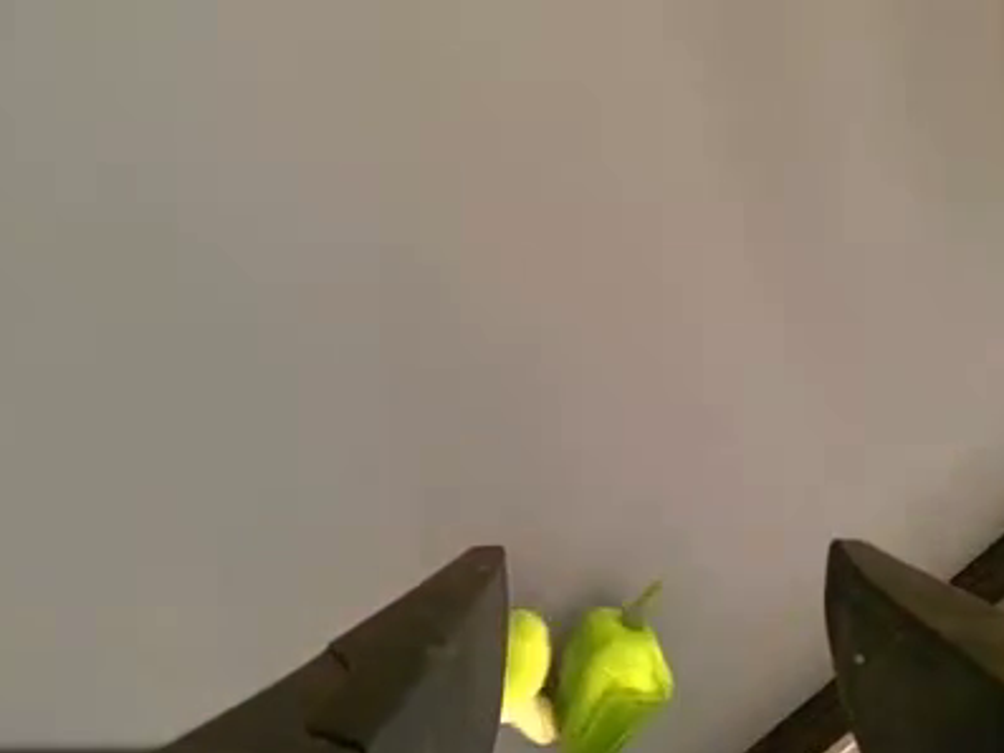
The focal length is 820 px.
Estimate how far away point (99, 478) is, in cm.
16.9
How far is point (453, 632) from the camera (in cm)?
8.0
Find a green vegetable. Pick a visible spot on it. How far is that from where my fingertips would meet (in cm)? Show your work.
Where the fingertips would meet: at (659, 591), depth: about 10.9 cm
Green vegetable: at (613, 665), depth: about 19.0 cm
Ahead = object depth - fingertip depth = 19.0 - 10.9 = 8.1 cm
Right of the fingertips: about -0.3 cm
Down from the fingertips: about 3.1 cm
Distance = sqrt(ahead^2 + right^2 + down^2) = sqrt(8.1^2 + (-0.3)^2 + 3.1^2) = 8.7 cm
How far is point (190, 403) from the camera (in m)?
0.172
